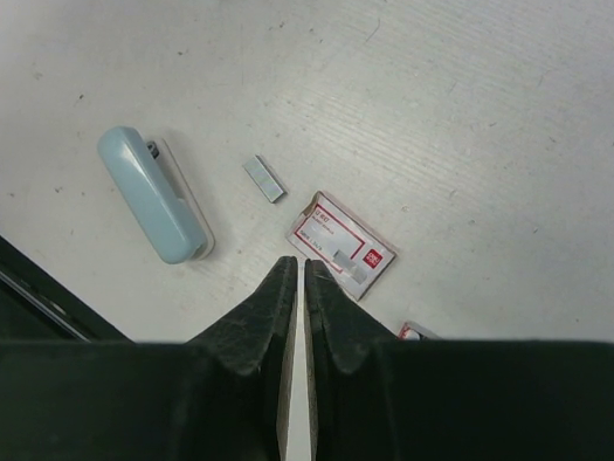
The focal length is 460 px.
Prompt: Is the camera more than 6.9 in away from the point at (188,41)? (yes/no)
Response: yes

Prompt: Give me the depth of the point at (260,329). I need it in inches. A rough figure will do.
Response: approx. 3 in

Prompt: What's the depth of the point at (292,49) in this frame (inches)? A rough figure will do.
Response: approx. 13 in

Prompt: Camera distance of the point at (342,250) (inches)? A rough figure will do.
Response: approx. 12 in

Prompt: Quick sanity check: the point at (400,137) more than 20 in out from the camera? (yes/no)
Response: no

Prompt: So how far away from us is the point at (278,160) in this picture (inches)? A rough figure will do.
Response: approx. 13 in

